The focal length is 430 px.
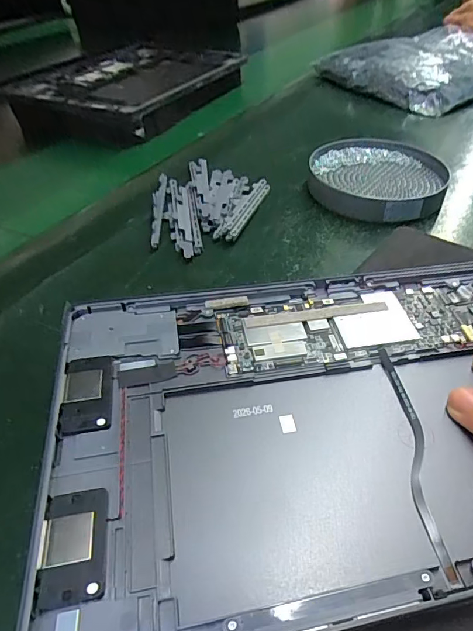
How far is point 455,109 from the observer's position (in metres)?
0.539

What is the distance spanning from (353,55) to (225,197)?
0.365 metres

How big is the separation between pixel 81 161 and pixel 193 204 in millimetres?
166

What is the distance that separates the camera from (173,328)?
217 millimetres

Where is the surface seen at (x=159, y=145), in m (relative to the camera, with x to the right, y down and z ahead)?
(-0.071, -0.160, 0.477)

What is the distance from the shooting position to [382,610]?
0.109 metres

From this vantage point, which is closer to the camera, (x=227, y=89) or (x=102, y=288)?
(x=102, y=288)

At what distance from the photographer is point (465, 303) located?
22.7 centimetres

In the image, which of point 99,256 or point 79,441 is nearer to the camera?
point 79,441

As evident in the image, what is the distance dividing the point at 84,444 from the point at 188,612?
0.076 metres

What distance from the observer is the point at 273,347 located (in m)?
0.204

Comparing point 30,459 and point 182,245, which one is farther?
point 182,245

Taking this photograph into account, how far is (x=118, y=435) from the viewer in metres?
0.170

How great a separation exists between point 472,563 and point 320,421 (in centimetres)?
7.7

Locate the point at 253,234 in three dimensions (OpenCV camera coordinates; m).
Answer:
(0.015, -0.056, 0.333)

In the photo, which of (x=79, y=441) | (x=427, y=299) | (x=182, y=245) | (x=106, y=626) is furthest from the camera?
(x=182, y=245)

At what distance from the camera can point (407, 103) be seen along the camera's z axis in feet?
1.781

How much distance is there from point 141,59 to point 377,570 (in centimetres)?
63.9

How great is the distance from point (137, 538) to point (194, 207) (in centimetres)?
26.0

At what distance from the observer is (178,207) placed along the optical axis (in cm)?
34.7

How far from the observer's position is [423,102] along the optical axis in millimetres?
537

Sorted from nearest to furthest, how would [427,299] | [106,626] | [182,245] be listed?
1. [106,626]
2. [427,299]
3. [182,245]

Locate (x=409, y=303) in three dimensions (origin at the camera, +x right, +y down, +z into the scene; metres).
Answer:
(0.094, -0.006, 0.228)
